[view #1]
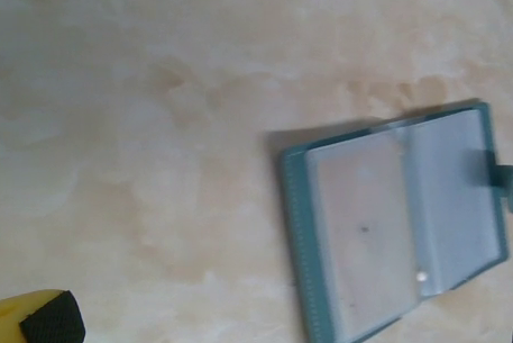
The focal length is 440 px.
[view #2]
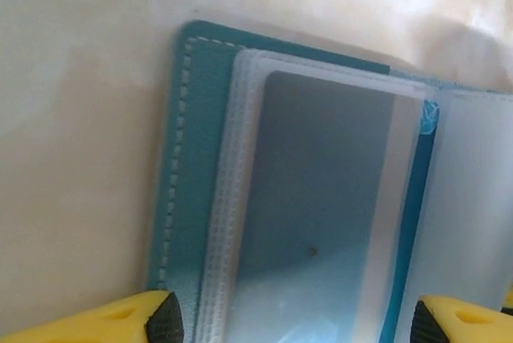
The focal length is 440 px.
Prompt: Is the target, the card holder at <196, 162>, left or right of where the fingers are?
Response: Left.

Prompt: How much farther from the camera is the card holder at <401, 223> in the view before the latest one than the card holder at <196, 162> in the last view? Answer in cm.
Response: 14.2 cm.

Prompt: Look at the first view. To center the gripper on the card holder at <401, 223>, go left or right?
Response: Right.

